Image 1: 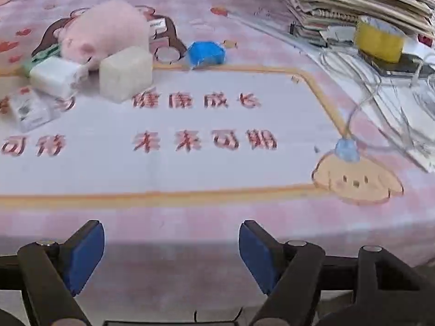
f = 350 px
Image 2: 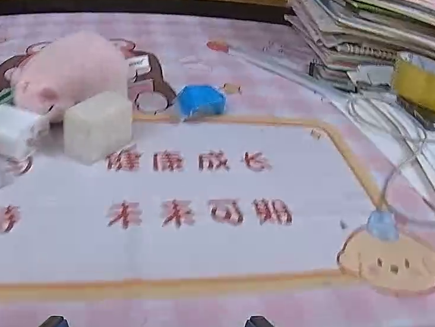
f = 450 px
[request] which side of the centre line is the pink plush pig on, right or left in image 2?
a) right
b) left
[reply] b)
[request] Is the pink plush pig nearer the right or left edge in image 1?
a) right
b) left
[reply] b)
